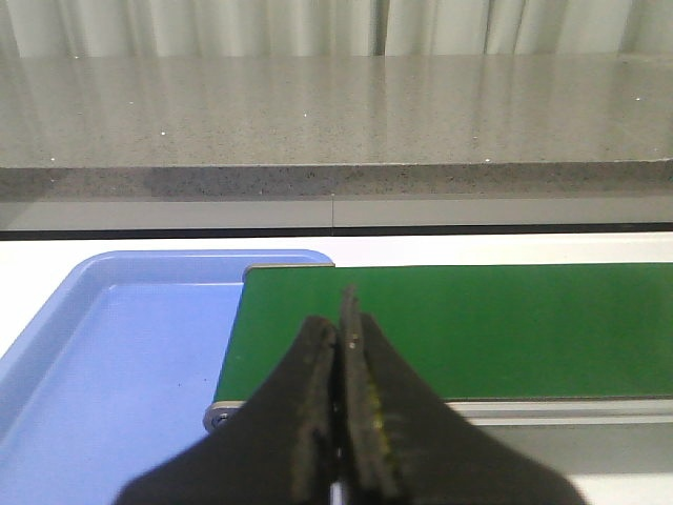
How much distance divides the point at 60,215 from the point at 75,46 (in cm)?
58.0

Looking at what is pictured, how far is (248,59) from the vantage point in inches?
40.99

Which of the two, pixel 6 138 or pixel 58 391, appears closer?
pixel 58 391

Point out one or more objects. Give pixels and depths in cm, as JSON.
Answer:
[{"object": "green belt", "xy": [453, 326], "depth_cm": 38.1}, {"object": "blue tray", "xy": [116, 358], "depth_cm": 44.6}]

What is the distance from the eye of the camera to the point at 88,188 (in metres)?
0.60

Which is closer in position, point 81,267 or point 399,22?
point 81,267

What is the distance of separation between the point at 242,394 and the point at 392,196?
1.098ft

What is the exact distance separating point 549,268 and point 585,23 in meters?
0.82

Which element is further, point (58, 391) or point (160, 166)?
point (160, 166)

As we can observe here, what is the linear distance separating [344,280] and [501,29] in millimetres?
816

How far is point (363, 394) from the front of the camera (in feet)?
0.27

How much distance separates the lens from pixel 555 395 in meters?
0.32

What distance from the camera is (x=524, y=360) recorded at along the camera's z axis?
1.147ft

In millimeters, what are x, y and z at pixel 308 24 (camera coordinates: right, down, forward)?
(-56, -398, 1010)

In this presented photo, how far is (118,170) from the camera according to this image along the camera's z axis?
1.915 ft

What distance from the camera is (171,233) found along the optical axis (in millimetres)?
630

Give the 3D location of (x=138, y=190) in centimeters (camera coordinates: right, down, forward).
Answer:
(-23.0, -4.4, 59.8)

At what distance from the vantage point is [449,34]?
1035mm
